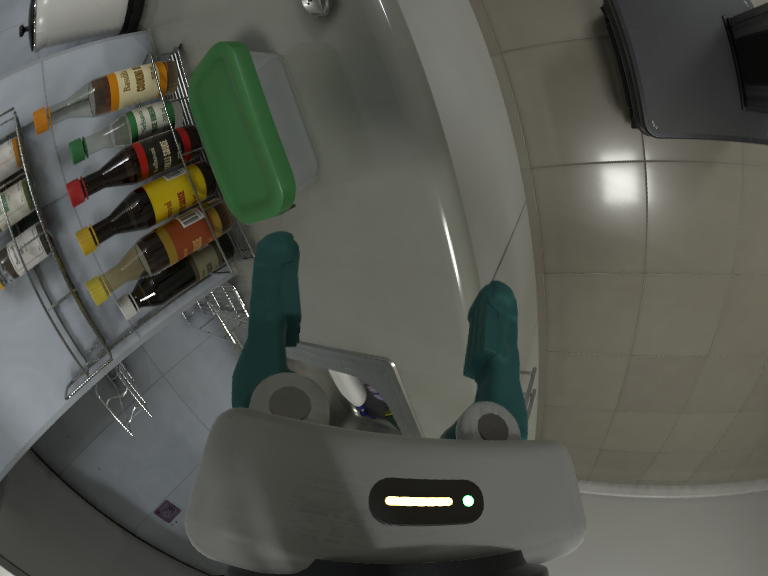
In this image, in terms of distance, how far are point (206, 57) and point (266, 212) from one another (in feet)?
0.518

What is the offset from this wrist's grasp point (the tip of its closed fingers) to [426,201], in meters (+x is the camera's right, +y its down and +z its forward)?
(0.032, -0.065, 0.116)

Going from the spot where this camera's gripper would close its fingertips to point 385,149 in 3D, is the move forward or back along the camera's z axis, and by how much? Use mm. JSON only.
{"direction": "forward", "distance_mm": 108}

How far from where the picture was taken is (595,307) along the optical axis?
100.4 centimetres

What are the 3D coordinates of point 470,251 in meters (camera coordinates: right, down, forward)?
(0.076, -0.032, 0.261)

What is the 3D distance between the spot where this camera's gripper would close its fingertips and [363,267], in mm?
197

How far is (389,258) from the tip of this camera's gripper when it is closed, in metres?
0.171

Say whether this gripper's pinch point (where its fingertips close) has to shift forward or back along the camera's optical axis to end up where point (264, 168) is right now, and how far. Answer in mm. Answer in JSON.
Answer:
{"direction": "forward", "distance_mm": 93}

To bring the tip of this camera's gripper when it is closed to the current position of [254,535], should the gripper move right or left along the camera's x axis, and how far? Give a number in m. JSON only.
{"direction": "left", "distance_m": 0.020}

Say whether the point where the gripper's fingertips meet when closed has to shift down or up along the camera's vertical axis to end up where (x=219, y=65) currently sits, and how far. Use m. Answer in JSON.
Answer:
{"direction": "up", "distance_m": 0.183}

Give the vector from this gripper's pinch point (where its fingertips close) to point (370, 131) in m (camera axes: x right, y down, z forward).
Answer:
(-0.014, -0.123, 0.105)

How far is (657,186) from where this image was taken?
66.4 cm

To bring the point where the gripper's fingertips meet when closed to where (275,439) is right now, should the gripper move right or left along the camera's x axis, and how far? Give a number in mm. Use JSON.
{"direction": "left", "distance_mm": 19}

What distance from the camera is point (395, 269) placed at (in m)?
0.296

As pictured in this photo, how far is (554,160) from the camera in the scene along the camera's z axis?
32.74 inches

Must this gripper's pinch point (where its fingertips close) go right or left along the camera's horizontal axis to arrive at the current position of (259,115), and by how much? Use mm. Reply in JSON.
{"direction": "left", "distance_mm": 98}

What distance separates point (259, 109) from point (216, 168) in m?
0.089

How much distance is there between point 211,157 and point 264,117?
88mm

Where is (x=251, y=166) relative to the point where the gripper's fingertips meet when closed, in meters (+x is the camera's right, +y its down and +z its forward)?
(-0.115, -0.098, 0.106)

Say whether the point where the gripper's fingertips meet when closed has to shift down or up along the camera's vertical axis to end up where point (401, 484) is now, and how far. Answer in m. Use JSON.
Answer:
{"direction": "down", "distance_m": 0.034}
